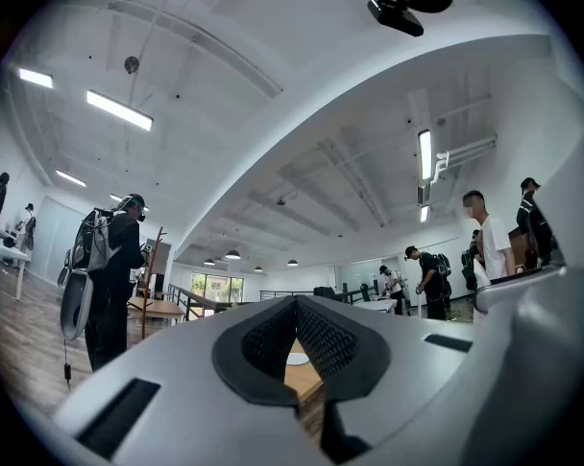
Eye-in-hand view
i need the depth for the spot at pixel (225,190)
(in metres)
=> 1.60
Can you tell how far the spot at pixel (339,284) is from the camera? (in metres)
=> 6.05
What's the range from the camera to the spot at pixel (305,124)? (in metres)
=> 0.82
